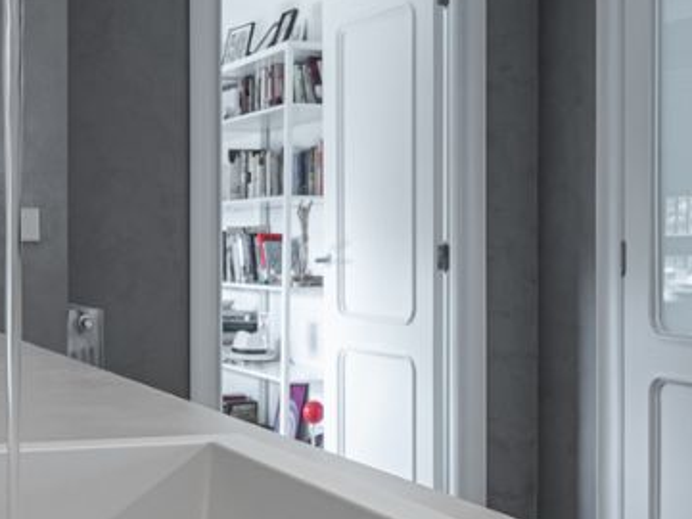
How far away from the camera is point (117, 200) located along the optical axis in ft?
11.6

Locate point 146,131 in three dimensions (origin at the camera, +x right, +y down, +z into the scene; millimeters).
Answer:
(-553, -357, 3571)

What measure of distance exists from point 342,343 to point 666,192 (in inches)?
54.7

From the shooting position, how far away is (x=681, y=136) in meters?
3.57

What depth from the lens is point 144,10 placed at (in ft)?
11.7

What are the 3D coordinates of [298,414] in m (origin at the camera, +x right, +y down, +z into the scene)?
(-0.21, 0.66, 5.54)

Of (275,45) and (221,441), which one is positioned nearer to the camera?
(221,441)

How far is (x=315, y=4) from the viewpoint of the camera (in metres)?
5.58

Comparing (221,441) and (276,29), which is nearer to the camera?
(221,441)

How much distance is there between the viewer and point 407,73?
166 inches

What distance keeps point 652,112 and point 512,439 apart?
1.10 metres

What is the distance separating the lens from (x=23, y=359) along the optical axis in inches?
62.8

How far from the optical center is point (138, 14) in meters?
3.56

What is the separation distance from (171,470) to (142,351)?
2.70 meters

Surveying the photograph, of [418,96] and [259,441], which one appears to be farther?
[418,96]

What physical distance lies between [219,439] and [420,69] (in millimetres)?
3304

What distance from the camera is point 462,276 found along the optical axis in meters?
4.03

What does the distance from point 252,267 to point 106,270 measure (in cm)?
264

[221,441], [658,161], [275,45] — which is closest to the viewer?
[221,441]

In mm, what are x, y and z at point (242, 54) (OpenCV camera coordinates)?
(-519, -1025, 6474)

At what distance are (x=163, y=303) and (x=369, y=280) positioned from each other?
3.27 ft

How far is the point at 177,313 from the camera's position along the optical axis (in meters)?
3.62

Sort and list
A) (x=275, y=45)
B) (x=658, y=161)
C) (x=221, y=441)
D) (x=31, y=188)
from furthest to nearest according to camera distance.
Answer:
1. (x=275, y=45)
2. (x=658, y=161)
3. (x=31, y=188)
4. (x=221, y=441)
